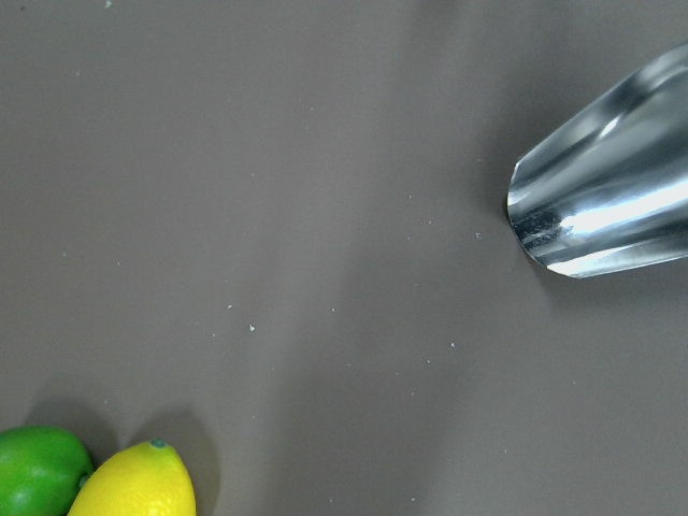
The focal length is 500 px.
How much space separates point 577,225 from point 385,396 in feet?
0.461

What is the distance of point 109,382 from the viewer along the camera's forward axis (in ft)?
1.046

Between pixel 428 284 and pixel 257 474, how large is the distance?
0.152 metres

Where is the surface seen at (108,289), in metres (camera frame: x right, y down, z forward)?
(-0.155, 0.022, 0.325)

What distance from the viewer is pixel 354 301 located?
293mm

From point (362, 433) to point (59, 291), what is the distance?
22.0 cm

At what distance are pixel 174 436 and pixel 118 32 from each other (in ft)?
0.893

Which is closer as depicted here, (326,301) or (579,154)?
(579,154)

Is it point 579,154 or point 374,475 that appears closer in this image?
point 579,154

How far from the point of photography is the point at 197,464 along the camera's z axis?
0.992 ft

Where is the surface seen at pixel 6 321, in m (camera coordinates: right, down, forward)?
(-0.231, 0.045, 0.337)

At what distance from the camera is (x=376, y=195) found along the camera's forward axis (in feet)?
0.971

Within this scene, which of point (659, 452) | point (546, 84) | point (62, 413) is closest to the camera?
point (659, 452)

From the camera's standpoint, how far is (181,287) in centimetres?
31.5

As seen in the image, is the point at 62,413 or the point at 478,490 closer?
the point at 478,490

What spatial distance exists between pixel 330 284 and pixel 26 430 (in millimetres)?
201

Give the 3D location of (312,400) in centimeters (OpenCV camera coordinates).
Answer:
(-2.0, 8.5, 29.3)

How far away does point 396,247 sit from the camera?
0.955 ft

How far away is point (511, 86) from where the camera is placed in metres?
0.287

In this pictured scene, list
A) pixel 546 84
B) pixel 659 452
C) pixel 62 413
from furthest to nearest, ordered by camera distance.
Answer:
pixel 62 413, pixel 546 84, pixel 659 452

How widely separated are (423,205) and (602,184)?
94 millimetres

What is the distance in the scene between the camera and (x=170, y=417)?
0.309m

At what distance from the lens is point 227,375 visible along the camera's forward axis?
304 millimetres
